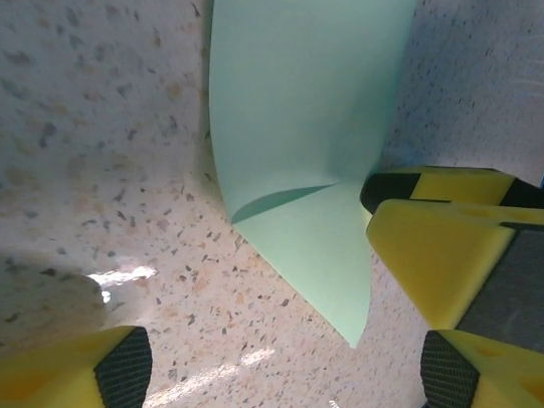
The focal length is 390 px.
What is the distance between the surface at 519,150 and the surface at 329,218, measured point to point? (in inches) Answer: roughly 12.5 in
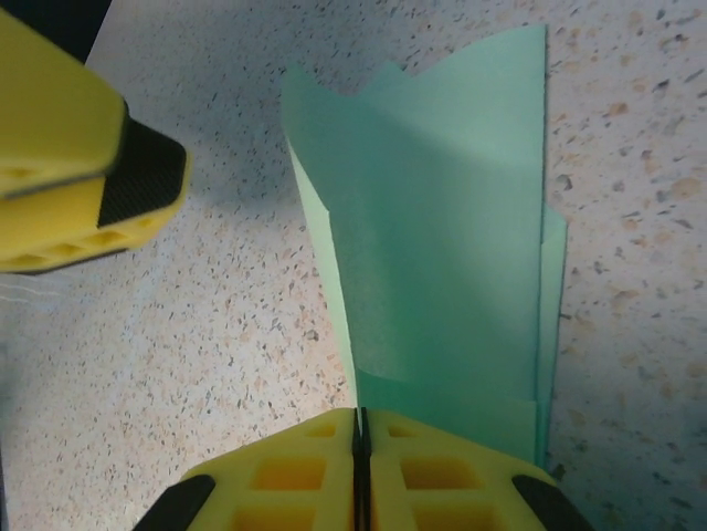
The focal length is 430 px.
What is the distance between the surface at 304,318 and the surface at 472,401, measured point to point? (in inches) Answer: roughly 2.6 in
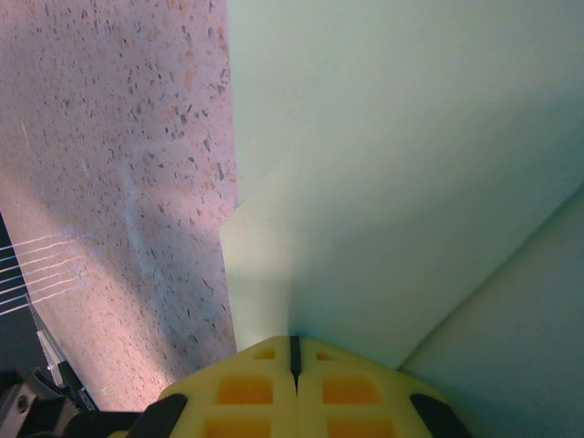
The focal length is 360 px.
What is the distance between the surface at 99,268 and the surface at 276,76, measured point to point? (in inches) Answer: roughly 7.6 in
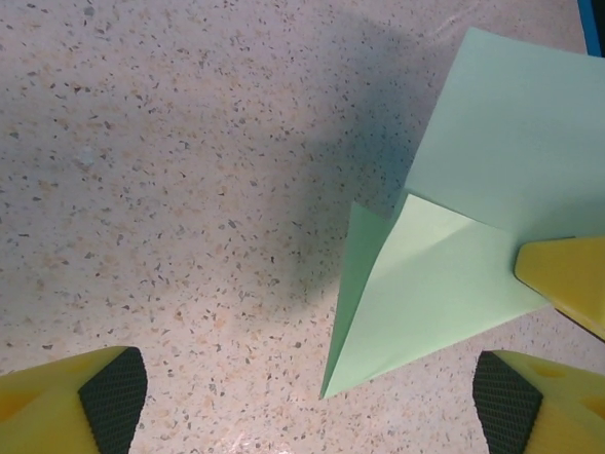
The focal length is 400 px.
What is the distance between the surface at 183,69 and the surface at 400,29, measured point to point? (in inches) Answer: roughly 7.7 in
